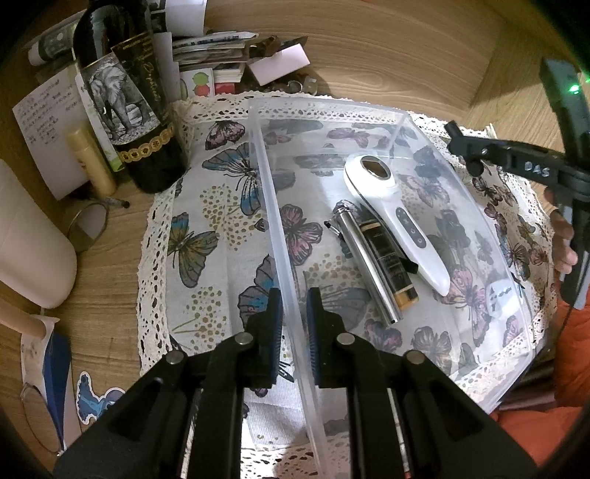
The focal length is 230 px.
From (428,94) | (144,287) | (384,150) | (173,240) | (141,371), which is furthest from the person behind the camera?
(428,94)

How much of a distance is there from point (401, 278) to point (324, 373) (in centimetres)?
11.9

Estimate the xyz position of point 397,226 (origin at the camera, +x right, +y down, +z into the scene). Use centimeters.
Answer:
(8.5, -0.9, 17.6)

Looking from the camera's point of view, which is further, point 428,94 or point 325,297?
point 428,94

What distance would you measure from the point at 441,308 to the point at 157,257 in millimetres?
249

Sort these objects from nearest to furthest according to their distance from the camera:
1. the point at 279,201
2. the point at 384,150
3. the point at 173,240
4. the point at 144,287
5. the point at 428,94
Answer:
1. the point at 144,287
2. the point at 173,240
3. the point at 279,201
4. the point at 384,150
5. the point at 428,94

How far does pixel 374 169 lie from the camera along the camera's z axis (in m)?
0.185

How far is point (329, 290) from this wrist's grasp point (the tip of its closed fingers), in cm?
4.3

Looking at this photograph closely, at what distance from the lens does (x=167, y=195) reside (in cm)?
20.0

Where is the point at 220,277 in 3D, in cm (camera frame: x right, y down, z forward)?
(-5.5, 3.0, 16.0)

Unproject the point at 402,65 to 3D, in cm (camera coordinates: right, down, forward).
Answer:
(19.3, -31.0, 28.4)

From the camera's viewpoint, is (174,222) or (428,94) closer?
(174,222)

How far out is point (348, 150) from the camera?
237 millimetres

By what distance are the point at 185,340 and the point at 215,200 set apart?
0.123m

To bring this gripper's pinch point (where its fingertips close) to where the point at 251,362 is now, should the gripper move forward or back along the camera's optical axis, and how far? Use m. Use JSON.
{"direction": "back", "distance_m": 0.060}

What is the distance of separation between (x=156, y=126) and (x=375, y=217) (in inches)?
8.45

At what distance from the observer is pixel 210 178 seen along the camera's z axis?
0.209 m

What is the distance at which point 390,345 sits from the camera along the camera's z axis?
0.478 feet

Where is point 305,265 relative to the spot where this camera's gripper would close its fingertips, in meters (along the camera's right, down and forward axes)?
(0.008, -0.013, 0.042)

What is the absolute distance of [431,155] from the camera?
0.173 metres

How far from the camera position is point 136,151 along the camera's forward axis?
0.156 meters

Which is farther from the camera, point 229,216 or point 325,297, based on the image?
point 229,216

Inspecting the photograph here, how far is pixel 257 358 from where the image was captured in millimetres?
71

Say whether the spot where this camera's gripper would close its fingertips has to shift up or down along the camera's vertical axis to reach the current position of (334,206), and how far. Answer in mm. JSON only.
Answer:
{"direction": "up", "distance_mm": 63}

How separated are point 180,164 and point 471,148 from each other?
284 millimetres

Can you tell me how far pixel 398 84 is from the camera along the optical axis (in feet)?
1.052

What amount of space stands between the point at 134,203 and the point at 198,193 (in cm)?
8.2
